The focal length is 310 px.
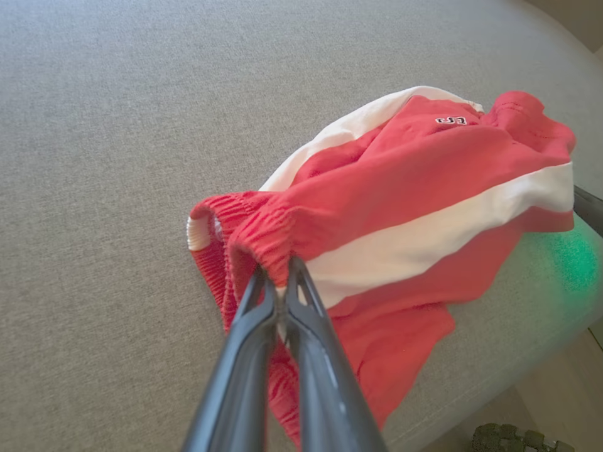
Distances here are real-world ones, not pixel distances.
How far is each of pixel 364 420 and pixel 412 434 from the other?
0.175 metres

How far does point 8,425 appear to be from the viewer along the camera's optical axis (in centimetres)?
11.6

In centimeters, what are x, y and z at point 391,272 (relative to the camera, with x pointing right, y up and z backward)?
(3.9, -2.0, -13.7)

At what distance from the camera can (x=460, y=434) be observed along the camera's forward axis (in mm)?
523

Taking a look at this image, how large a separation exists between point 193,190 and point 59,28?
6.72 inches

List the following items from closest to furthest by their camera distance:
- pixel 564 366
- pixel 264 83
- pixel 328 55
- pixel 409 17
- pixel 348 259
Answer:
pixel 348 259 < pixel 264 83 < pixel 328 55 < pixel 409 17 < pixel 564 366

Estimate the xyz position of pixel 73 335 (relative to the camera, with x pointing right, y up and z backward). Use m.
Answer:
(-0.110, -0.053, -0.136)

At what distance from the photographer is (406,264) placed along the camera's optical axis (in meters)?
0.142

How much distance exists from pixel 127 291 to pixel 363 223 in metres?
0.123

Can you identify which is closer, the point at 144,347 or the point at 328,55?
the point at 144,347

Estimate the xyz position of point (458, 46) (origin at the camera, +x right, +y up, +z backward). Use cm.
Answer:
(17.4, 19.9, -35.3)

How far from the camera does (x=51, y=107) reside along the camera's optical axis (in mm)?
180

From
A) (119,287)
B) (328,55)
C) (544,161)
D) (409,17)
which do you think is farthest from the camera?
(409,17)

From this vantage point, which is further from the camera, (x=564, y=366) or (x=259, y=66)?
(x=564, y=366)

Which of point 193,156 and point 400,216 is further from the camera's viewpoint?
point 193,156

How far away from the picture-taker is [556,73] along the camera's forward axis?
413 mm

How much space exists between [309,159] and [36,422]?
0.193 m

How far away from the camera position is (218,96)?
21.9 cm

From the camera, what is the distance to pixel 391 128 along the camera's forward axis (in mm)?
208

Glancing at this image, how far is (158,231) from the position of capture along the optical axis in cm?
16.7

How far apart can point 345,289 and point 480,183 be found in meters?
0.103

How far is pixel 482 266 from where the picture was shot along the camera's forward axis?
0.200 metres

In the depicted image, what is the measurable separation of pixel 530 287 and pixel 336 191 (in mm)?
225
